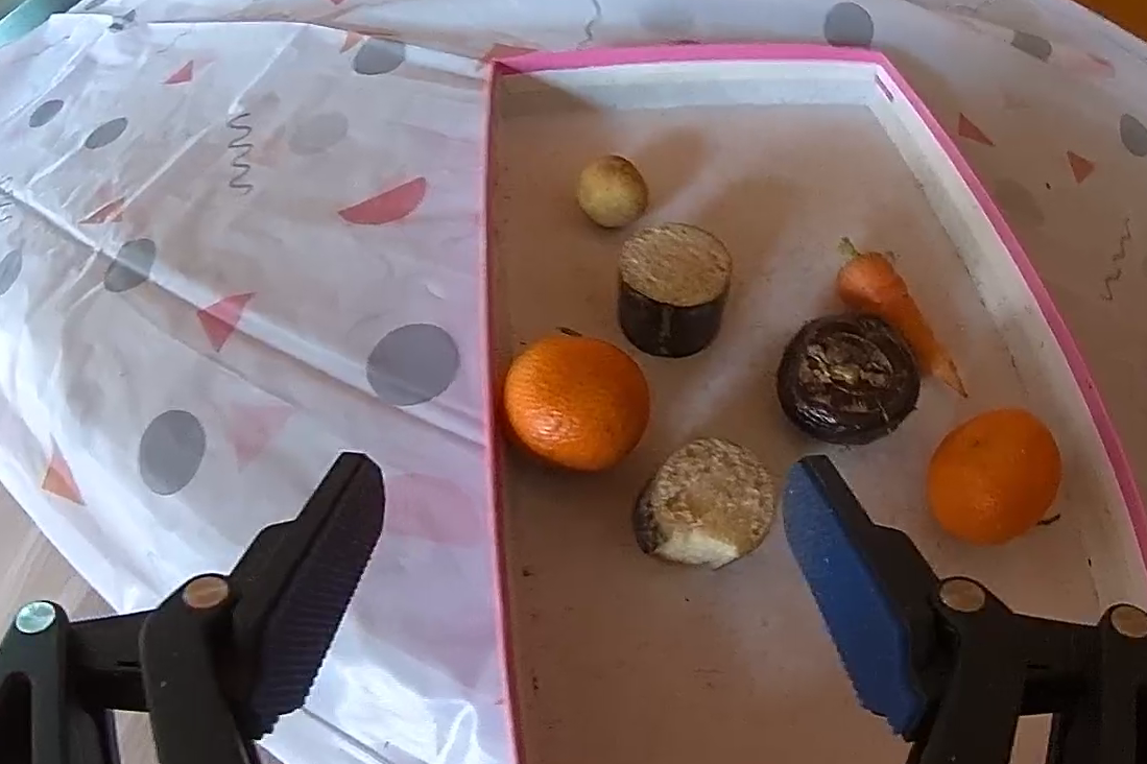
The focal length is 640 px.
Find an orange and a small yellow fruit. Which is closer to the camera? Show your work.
Orange: at (995, 472), depth ≈ 14.2 cm
Small yellow fruit: at (613, 194), depth ≈ 22.1 cm
Comparison: 14.2 < 22.1
Closer: orange
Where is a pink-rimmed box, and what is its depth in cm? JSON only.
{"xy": [699, 755], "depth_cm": 13.0}
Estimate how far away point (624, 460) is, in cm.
18.3
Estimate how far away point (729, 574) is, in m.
0.161
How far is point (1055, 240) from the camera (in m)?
0.246
